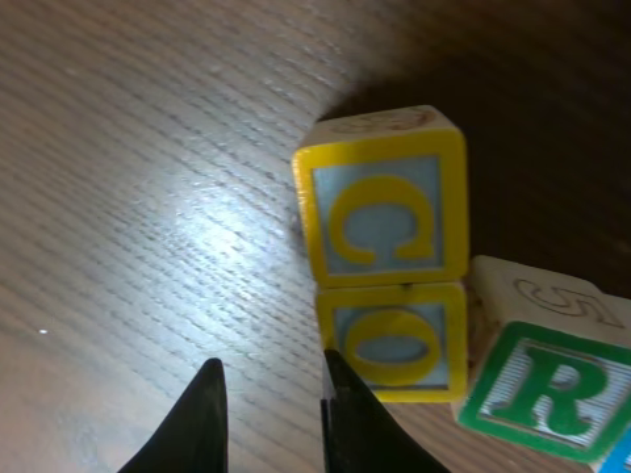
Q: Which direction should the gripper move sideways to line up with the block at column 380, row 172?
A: right
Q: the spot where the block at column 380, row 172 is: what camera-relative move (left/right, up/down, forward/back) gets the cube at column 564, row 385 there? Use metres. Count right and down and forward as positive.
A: -0.039, -0.041, -0.008
